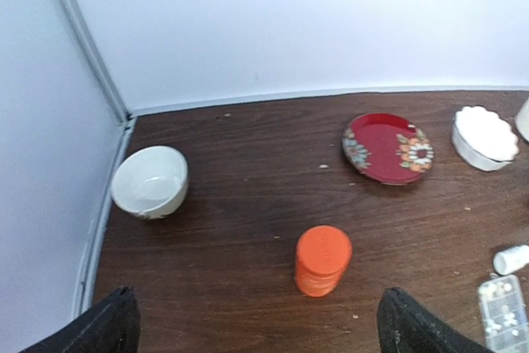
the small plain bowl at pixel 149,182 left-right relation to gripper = left
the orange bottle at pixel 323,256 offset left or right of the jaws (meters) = right by 0.062
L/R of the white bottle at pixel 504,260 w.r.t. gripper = right
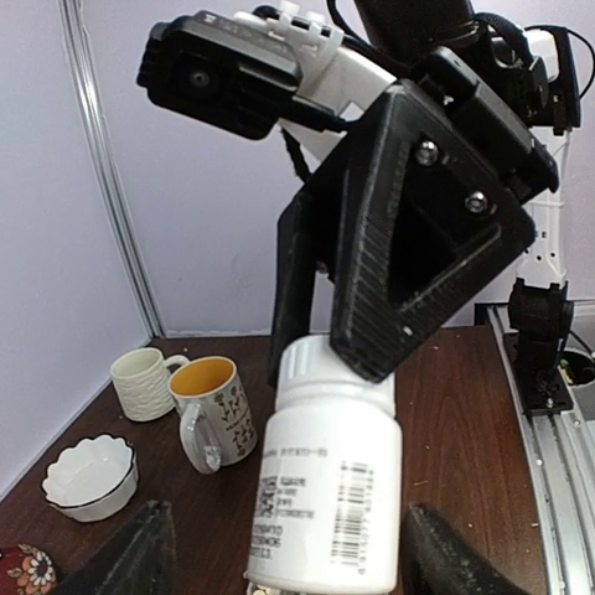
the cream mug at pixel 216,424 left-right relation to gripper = left
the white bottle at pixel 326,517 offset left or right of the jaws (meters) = right by 0.007
